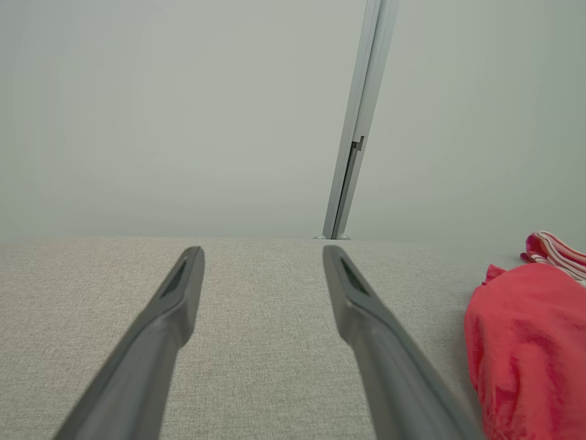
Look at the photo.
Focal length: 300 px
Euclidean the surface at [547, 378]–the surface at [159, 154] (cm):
63
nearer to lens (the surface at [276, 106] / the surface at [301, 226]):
surface at [276, 106]
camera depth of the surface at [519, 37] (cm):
65
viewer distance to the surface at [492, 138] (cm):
74
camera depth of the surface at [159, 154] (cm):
59
